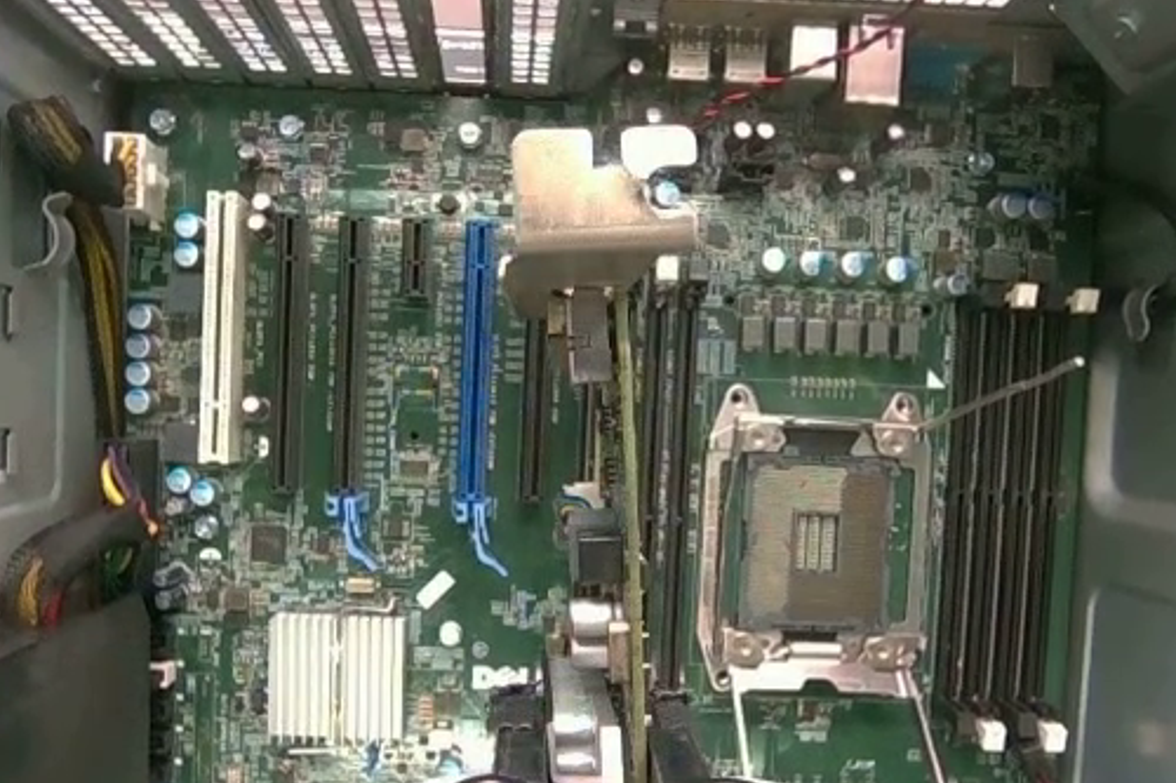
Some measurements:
Q1. depth of the empty cpu socket near (x=814, y=541)
A1. 309 mm

Q2. Say the depth of the motherboard near (x=396, y=551).
A2. 307 mm

Q3. will need to grip the silver finned heatsink near (x=337, y=676), how wide is it
A3. 44 mm

